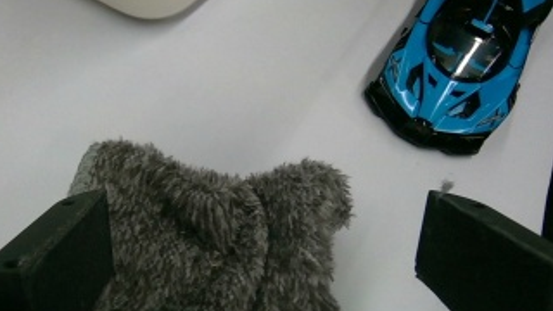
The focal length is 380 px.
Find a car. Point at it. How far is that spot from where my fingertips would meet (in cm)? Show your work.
Where the fingertips would meet: pixel (263, 208), depth: about 11.4 cm
Car: pixel (441, 92), depth: about 19.2 cm
Forward = object depth - fingertip depth = 19.2 - 11.4 = 7.8 cm
Right of the fingertips: about 9.8 cm
Down from the fingertips: about -5.4 cm
Total distance = sqrt(forward^2 + right^2 + down^2) = sqrt(7.8^2 + 9.8^2 + (-5.4)^2) = 13.6 cm
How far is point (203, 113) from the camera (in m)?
0.199
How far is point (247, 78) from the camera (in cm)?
21.2
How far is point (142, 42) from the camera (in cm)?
21.8
